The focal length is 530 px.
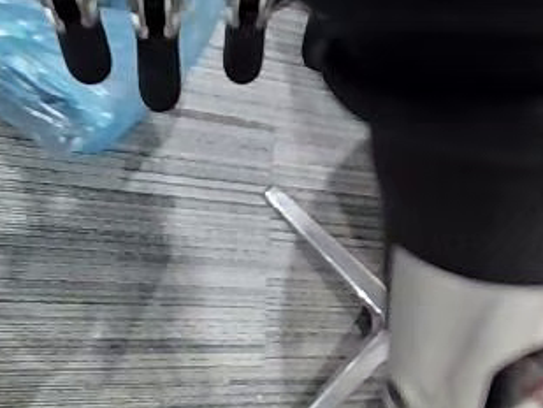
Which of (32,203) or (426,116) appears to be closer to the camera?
(426,116)

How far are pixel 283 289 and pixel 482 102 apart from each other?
0.609 m

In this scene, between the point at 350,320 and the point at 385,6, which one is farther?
the point at 350,320

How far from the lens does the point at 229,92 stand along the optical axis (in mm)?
650

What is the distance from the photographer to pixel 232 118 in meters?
0.650

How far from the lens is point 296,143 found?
0.688 metres

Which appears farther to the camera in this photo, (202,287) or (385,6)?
(202,287)

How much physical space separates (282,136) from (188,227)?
6.74 inches

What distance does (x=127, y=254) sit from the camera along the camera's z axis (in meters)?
0.574

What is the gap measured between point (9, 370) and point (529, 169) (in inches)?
21.80

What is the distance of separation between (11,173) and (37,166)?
2.7 cm

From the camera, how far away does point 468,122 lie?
0.065 m

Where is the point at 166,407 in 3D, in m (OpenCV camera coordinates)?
(-0.116, 0.223, 0.583)

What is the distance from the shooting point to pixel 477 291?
0.079 m

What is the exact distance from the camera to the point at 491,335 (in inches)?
3.19

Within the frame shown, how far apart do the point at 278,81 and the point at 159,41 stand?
54.8cm

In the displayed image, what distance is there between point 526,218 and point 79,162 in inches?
21.37

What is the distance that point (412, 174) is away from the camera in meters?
0.074

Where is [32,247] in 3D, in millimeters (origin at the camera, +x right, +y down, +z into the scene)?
(-245, 44, 526)

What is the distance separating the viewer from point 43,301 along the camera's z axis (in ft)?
1.727

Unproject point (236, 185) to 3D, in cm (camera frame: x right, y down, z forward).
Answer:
(-4.3, -2.3, 64.3)
